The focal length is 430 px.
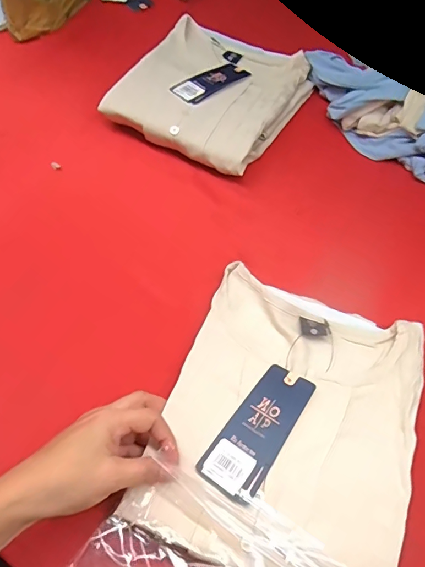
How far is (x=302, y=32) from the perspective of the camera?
0.860m

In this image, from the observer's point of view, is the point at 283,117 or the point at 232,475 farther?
the point at 283,117

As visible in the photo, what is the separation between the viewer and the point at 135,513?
0.341 m

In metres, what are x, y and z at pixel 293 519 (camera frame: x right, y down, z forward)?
(0.061, 0.178, 0.326)

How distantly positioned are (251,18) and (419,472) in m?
0.808

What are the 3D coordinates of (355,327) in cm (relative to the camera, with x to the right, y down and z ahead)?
(14.5, 4.4, 44.1)

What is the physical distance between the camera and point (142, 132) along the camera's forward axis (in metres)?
0.570

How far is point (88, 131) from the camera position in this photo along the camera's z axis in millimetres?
594

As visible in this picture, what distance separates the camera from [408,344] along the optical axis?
0.423m

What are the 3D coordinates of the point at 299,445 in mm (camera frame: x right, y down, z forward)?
(73, 135, 362)

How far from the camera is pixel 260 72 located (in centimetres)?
64.3

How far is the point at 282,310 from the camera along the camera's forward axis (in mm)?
443

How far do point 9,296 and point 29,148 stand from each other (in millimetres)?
200

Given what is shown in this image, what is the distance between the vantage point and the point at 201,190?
1.788 ft

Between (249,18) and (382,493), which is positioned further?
(249,18)

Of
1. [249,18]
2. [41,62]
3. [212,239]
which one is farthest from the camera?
[249,18]

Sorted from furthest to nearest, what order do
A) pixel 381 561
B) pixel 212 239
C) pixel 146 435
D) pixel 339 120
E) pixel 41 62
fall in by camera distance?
pixel 41 62, pixel 339 120, pixel 212 239, pixel 146 435, pixel 381 561

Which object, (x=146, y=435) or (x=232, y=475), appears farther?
(x=146, y=435)

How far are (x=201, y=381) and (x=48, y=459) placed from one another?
0.143 m

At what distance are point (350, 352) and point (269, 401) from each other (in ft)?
0.326

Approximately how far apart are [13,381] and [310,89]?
0.571 metres

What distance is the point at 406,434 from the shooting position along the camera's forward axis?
0.367 meters

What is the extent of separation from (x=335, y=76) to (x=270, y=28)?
312 mm
